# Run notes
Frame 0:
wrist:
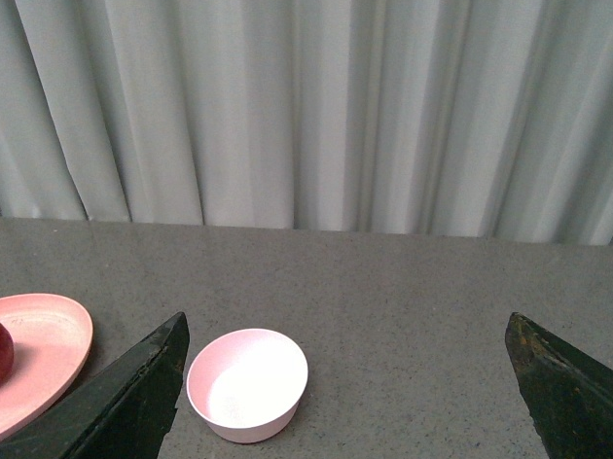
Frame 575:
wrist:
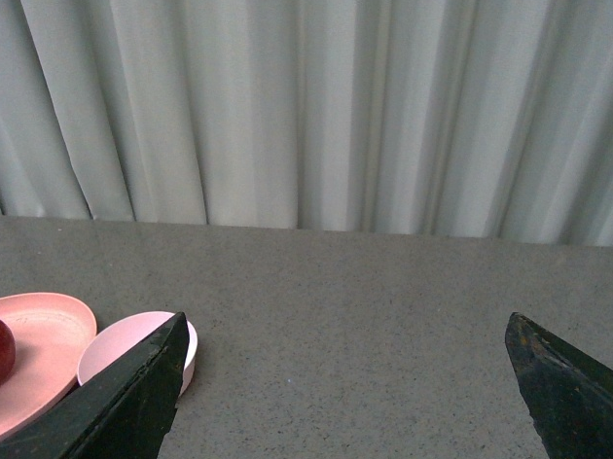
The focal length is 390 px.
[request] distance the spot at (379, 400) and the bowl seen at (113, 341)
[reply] 0.304 m
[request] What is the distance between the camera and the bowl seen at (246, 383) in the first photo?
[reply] 0.429 m
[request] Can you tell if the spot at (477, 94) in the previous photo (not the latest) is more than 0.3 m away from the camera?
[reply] Yes
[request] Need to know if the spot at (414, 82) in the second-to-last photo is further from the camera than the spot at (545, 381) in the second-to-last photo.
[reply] Yes
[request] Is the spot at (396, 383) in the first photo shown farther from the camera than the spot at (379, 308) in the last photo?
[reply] No
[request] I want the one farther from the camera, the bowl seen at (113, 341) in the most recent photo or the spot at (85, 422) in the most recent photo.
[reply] The bowl seen at (113, 341) in the most recent photo
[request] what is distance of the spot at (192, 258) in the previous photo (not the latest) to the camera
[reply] 0.658 m
